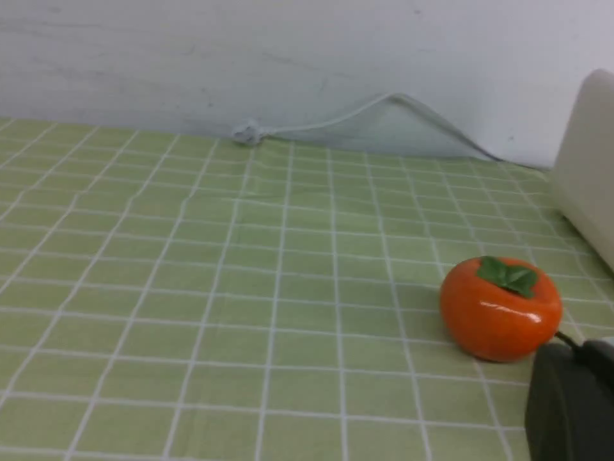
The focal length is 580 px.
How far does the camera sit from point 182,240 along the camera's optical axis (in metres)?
0.484

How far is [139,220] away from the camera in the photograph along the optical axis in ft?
1.659

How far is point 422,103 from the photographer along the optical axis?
0.724m

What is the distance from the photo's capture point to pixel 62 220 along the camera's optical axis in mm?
492

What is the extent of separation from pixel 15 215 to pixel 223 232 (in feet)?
0.546

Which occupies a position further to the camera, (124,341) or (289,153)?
(289,153)

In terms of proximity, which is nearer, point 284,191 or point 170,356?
point 170,356

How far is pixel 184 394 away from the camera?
329mm

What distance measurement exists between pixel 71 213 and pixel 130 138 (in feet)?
0.655

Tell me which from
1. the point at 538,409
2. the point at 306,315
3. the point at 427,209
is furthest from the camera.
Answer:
the point at 427,209

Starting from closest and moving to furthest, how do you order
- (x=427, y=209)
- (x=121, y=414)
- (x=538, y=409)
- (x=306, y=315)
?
(x=538, y=409)
(x=121, y=414)
(x=306, y=315)
(x=427, y=209)

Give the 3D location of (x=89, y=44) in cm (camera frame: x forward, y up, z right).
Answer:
(68.5, 21.2, -24.7)

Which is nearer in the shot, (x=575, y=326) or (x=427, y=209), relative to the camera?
(x=575, y=326)

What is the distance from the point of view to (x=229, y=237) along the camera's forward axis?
497 millimetres

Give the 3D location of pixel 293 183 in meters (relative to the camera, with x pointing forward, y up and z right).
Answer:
(0.617, 0.050, -0.014)

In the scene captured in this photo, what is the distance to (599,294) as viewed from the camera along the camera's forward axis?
471 millimetres

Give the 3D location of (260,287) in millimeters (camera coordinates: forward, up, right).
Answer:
(432, -43, -34)

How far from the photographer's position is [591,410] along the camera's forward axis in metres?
0.088

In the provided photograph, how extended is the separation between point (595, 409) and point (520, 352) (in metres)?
0.290

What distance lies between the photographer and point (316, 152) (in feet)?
2.345

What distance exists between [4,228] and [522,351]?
0.397 meters

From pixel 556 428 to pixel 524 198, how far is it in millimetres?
595

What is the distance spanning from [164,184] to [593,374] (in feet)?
1.710
